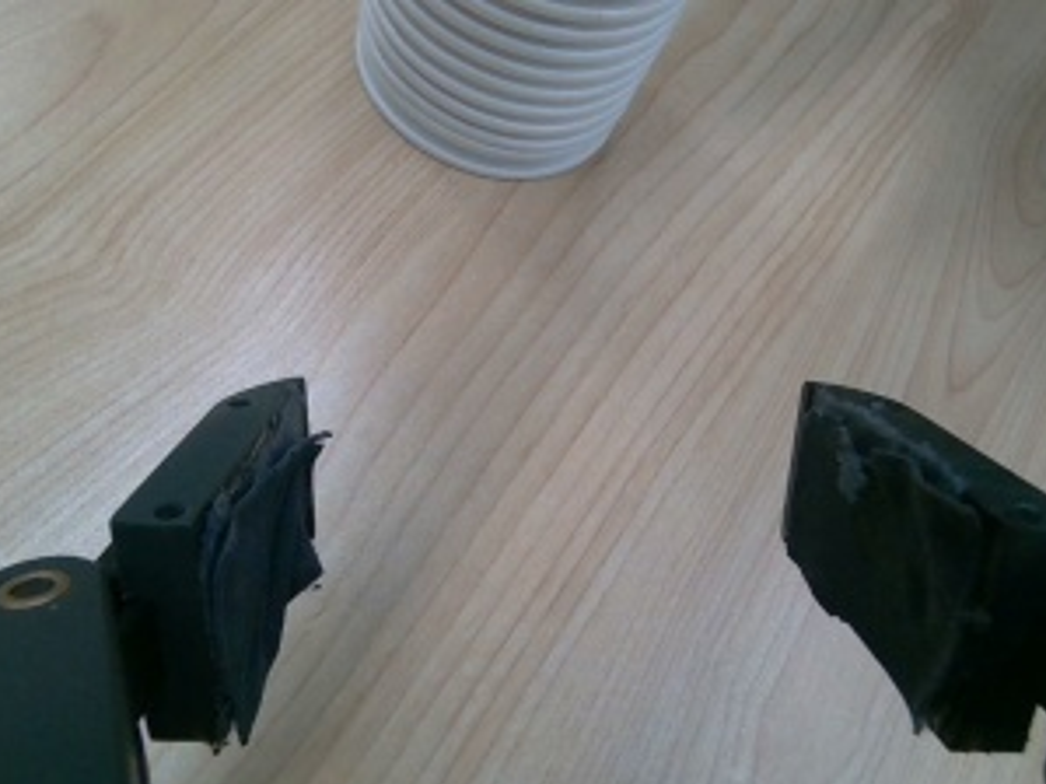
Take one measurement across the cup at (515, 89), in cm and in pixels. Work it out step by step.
True span ~ 6.6 cm
Opposite edges: (365, 89), (638, 89)
Apparent span = 638 - 365 = 273 px
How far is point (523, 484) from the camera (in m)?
0.16
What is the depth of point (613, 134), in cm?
20.5
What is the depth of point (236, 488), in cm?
7.5
